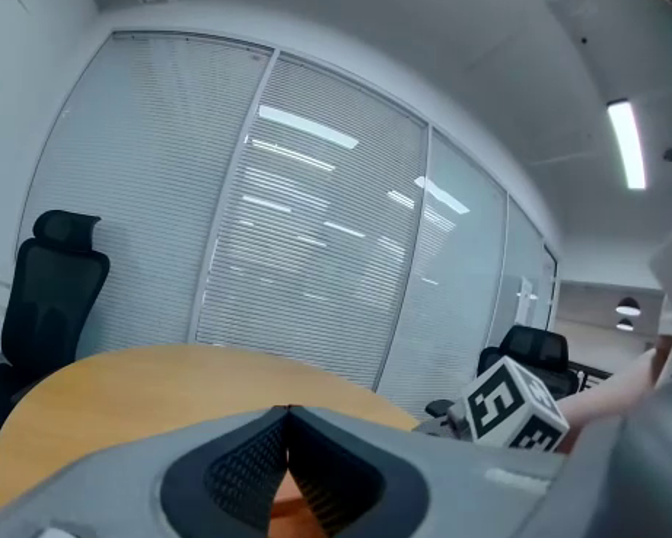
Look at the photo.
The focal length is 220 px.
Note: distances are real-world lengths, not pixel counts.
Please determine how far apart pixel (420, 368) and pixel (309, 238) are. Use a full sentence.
The distance of pixel (420, 368) from pixel (309, 238) is about 3.8 ft.

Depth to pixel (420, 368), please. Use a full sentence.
The range from the camera to pixel (420, 368) is 4.7 ft.

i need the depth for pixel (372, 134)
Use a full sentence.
Seen from the camera, pixel (372, 134) lies at a depth of 4.2 ft.

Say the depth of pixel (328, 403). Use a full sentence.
Pixel (328, 403) appears at a camera distance of 2.0 ft.

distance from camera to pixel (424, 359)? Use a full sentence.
The camera is separated from pixel (424, 359) by 4.8 ft.

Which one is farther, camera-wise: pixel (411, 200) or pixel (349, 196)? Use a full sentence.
Of pixel (411, 200) and pixel (349, 196), the camera is farther from pixel (411, 200).

